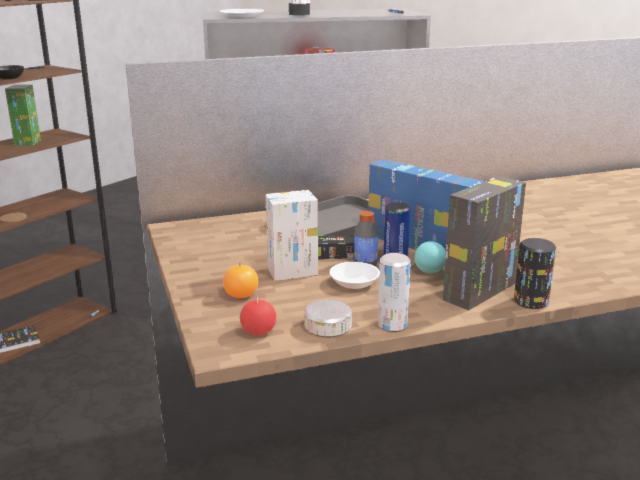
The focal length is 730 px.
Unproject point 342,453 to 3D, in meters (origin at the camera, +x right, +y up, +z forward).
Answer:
(0.066, -0.631, 2.160)

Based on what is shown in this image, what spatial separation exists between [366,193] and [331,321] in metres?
0.779

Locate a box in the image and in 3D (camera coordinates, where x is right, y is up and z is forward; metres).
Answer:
[483, 241], at (0.301, -0.003, 1.346)

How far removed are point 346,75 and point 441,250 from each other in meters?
0.593

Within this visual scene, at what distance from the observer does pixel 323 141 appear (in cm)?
190.1

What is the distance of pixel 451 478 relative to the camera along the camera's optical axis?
2058mm

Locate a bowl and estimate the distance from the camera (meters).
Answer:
(354,274), 1.513 meters

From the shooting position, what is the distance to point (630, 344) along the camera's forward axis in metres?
2.540

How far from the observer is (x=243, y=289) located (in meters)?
1.397

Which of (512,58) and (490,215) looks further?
(512,58)

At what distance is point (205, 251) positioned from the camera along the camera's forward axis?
5.392 feet

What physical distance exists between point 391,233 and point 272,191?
48.4 cm

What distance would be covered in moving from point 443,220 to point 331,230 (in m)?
0.298

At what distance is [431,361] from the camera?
7.492ft

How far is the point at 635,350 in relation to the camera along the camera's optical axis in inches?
100.73

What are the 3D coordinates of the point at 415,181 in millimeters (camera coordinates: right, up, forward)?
(208, 127, 1592)

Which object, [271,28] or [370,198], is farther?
[271,28]

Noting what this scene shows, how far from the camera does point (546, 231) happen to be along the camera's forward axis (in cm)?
174.9

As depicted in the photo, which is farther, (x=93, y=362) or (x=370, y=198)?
(x=93, y=362)
